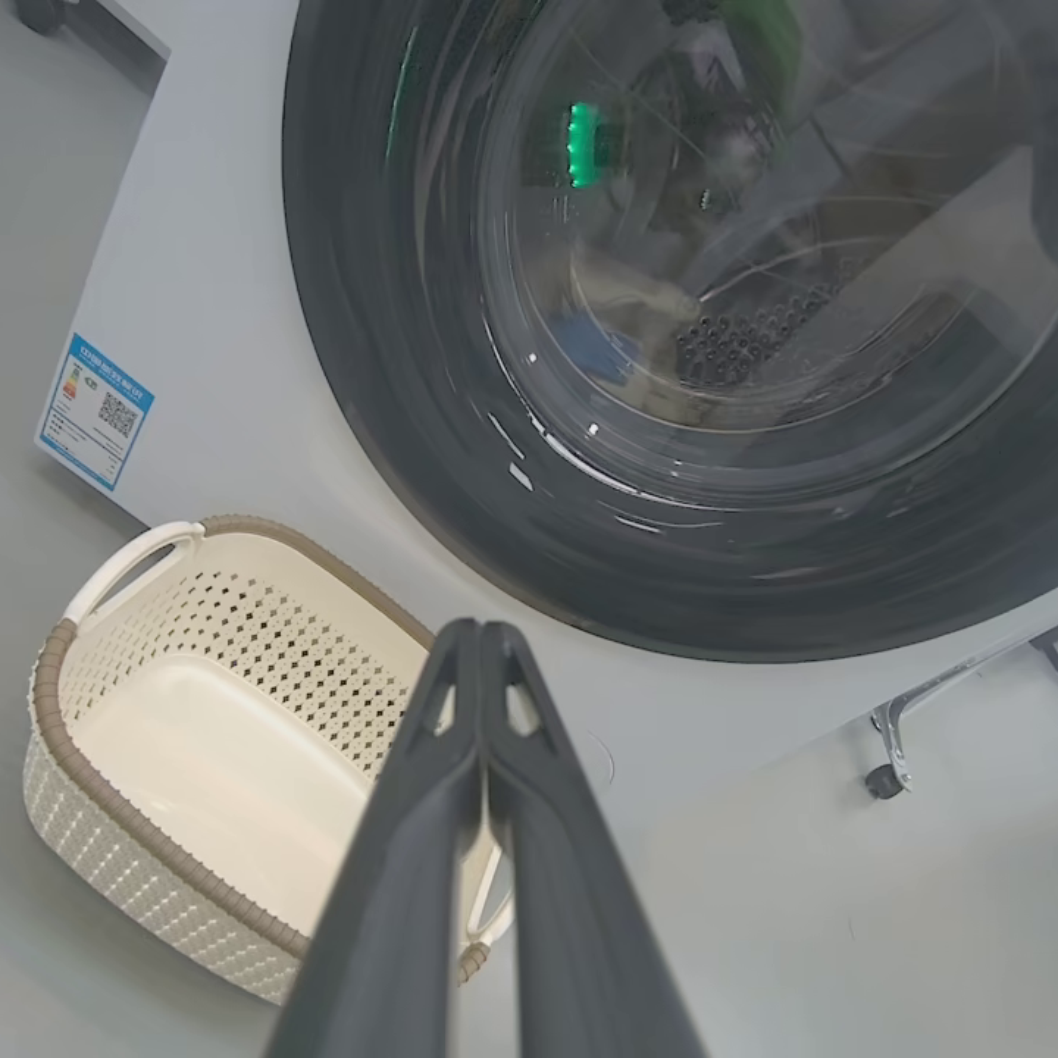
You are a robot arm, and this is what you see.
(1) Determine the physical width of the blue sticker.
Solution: 0.062 m
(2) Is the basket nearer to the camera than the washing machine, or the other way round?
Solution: the washing machine
